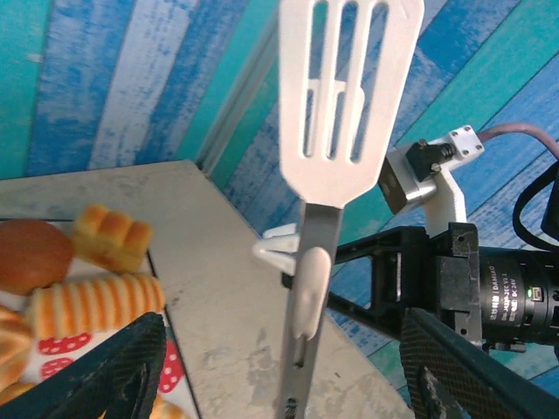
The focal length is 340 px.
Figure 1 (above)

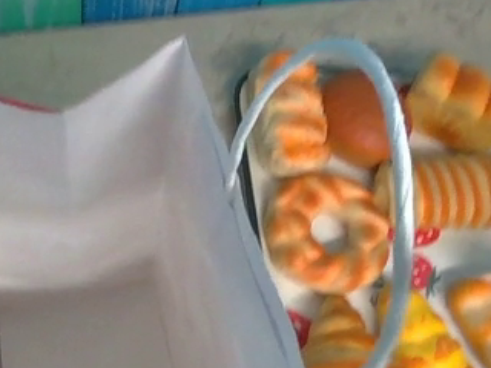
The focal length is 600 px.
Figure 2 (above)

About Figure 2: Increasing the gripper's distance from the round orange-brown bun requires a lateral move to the left.
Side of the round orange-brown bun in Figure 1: left.
